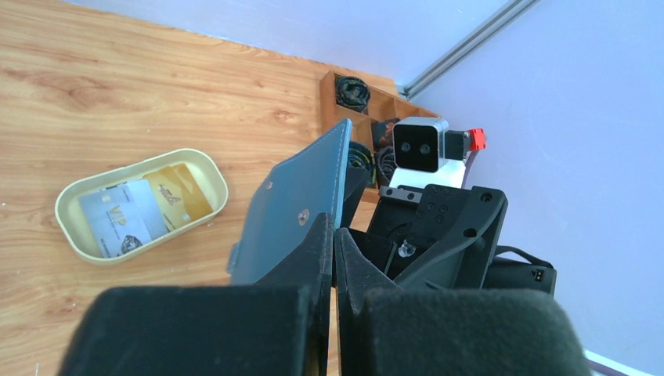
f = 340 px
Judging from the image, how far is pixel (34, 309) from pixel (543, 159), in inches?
I get 33in.

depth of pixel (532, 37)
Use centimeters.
71cm, roughly.

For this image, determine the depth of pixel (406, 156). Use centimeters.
About 29cm from the camera.

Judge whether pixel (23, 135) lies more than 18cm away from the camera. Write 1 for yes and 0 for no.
1

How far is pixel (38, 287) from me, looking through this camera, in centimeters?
About 36cm.

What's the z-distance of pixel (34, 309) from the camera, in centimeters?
The depth is 35cm.

